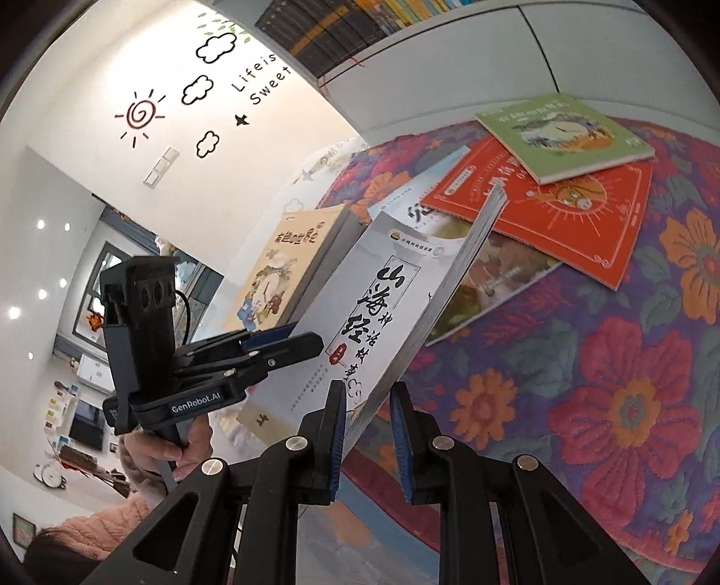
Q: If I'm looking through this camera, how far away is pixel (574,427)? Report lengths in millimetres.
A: 119 mm
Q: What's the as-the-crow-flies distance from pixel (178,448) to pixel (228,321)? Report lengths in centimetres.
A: 26.4 cm
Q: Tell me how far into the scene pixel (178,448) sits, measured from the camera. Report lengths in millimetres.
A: 159 mm
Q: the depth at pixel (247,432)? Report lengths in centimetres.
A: 32.1 cm
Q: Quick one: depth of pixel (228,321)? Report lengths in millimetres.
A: 396 mm
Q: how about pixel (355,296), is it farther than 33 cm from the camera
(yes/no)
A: no
